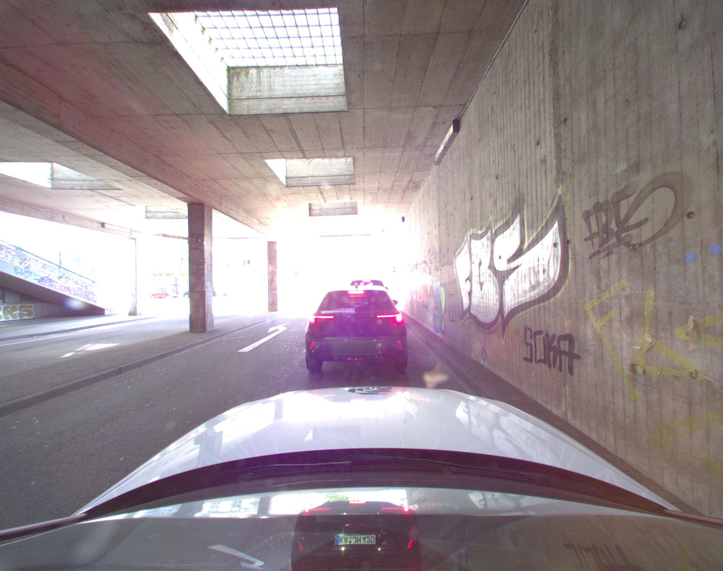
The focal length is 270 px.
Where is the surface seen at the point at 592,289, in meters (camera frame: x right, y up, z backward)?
(2.04, -0.05, -2.45)

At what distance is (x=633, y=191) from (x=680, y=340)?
1.09m

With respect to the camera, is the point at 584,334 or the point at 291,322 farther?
the point at 291,322

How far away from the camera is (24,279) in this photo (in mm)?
11926

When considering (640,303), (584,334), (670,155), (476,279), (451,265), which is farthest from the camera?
(451,265)

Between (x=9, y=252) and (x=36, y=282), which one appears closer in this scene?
(x=9, y=252)

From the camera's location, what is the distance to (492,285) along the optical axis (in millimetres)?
4345

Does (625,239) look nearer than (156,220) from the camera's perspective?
Yes

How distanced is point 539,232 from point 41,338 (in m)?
14.8

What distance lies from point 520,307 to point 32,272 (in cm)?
1921

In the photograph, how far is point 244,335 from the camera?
27.9ft

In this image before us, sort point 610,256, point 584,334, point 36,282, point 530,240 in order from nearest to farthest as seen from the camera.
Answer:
point 610,256 < point 584,334 < point 530,240 < point 36,282

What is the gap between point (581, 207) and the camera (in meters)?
2.55

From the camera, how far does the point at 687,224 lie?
1.72 metres

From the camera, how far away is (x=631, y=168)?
6.78 feet

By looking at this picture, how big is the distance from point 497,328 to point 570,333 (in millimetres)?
1519

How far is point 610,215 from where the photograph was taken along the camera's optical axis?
88.8 inches

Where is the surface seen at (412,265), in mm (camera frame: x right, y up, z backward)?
(1970, 798, -11518)

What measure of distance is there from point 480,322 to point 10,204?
16663 millimetres

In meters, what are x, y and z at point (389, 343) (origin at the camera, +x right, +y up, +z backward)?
(0.38, -0.97, -4.48)

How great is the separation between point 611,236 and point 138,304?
804 inches

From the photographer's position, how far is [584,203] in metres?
2.52

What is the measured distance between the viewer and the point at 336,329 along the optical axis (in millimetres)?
4373
